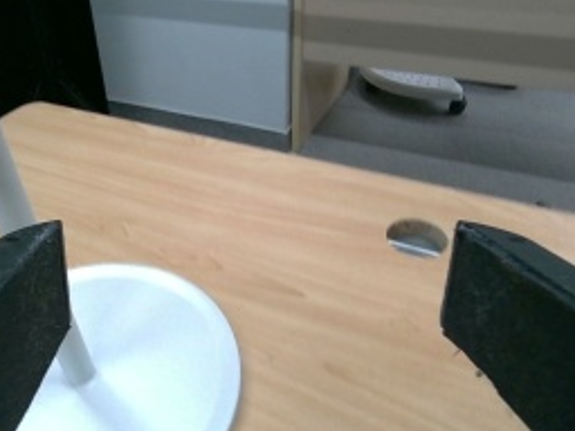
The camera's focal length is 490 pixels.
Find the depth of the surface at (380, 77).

Approx. 1.920 m.

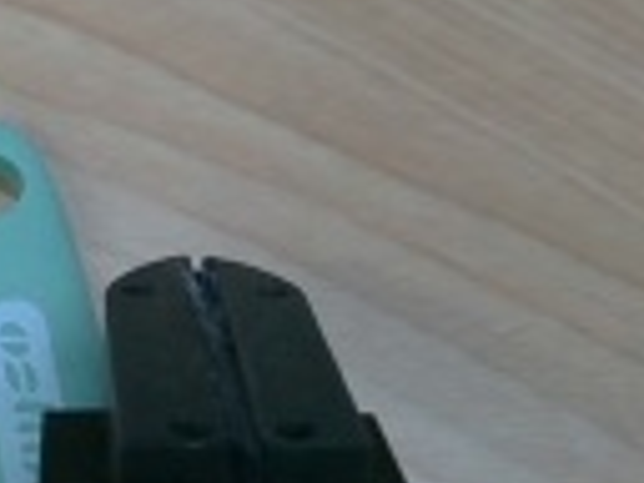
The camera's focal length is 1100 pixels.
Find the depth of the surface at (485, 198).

Approx. 0.128 m.

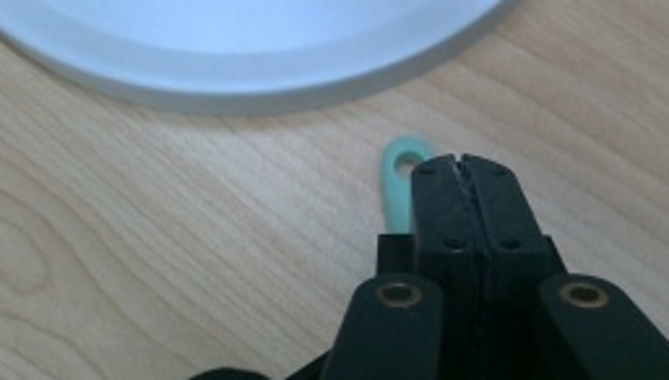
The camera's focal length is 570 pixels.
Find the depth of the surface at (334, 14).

Approx. 0.153 m.

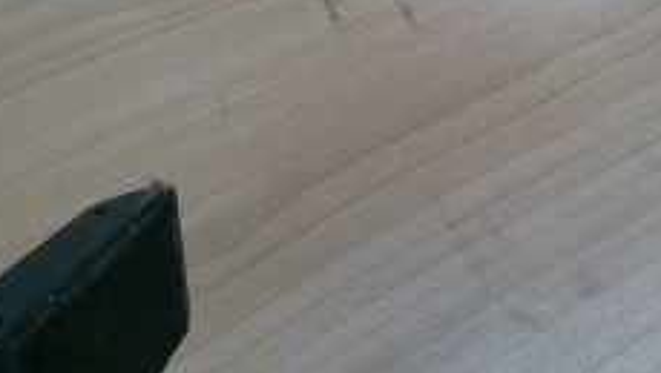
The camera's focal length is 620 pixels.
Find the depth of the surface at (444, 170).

Approx. 0.159 m.

